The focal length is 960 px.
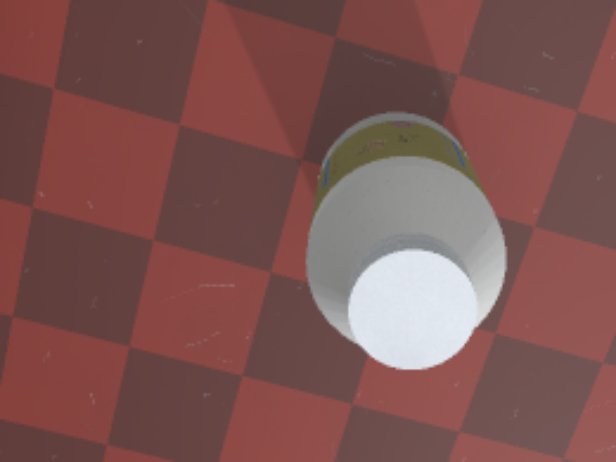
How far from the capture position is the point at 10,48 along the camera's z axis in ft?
1.051

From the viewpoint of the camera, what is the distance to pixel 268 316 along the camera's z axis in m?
0.343

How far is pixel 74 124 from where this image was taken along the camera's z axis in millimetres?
327

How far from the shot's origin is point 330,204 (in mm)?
249

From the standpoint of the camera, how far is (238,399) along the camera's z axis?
1.159 ft

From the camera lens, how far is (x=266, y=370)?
1.146 ft

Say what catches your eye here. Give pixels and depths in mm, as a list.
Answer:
- bottle [403, 242]: 223 mm
